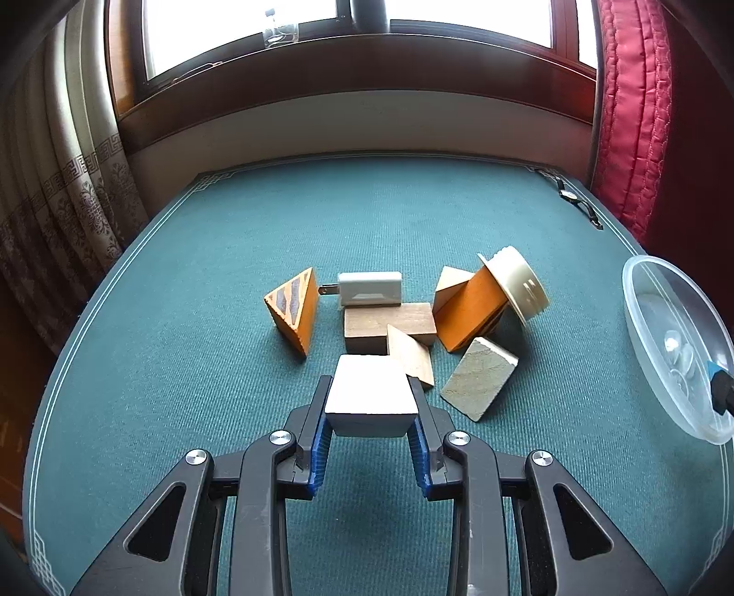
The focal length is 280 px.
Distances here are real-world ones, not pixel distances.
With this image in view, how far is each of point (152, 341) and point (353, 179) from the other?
1.063 feet

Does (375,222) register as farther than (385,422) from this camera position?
Yes

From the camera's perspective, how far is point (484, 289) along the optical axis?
6.92 inches

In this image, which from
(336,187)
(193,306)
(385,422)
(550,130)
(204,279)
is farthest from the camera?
(550,130)

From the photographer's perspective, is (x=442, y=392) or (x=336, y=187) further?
(x=336, y=187)

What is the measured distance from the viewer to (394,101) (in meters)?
0.40

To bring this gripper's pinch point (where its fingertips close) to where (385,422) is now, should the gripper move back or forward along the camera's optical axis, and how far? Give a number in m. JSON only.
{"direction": "back", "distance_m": 0.039}

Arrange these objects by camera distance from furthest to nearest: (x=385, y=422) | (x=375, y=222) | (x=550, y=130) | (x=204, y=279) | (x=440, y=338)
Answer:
(x=550, y=130), (x=375, y=222), (x=204, y=279), (x=440, y=338), (x=385, y=422)

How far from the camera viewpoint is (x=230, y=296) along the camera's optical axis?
22.9cm

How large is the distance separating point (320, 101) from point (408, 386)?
0.50 metres

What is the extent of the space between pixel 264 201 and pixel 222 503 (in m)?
0.36

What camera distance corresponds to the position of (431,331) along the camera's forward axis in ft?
0.59

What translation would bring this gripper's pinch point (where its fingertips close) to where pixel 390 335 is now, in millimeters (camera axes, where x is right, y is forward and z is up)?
(13, 30, 20)

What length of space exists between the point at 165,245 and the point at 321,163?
0.28 metres

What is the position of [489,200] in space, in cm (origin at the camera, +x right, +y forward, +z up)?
(15.7, 32.3, 14.3)

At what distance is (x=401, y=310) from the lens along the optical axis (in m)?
0.19

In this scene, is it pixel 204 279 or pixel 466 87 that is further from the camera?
pixel 466 87

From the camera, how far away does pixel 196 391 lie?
16.8 cm

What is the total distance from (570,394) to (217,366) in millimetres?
251

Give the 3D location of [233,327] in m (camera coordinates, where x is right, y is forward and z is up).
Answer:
(-0.106, 0.205, -0.013)

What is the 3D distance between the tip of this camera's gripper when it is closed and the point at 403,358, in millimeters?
35

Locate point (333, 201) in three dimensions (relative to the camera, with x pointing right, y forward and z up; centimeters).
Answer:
(-4.2, 33.0, 13.5)

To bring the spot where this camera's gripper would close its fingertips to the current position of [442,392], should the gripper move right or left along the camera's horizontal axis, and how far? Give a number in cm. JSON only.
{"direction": "right", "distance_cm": 4.5}

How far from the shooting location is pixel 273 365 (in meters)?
0.18

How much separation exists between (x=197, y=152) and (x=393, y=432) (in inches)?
24.69

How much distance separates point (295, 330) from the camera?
16.5 cm

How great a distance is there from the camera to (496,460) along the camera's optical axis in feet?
0.22
